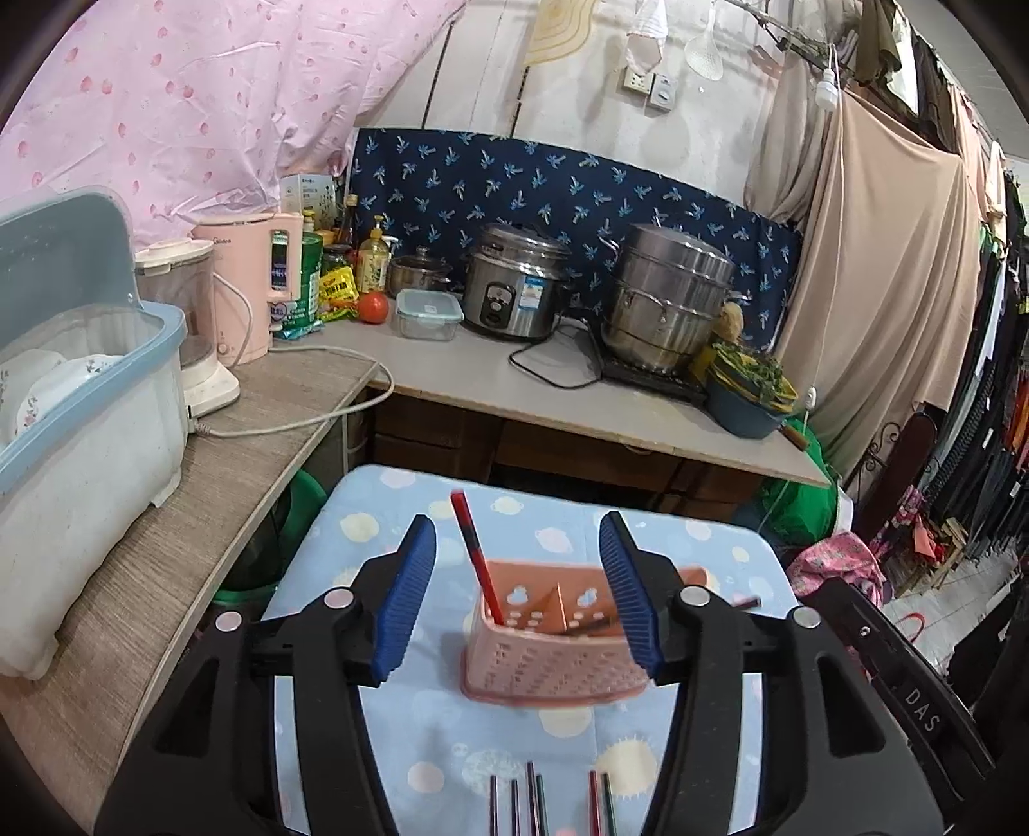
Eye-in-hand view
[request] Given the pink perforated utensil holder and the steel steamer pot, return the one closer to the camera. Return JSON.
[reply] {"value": "pink perforated utensil holder"}
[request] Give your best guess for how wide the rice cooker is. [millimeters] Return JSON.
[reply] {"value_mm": 261}
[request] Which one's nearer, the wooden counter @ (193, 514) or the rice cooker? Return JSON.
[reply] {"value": "wooden counter"}
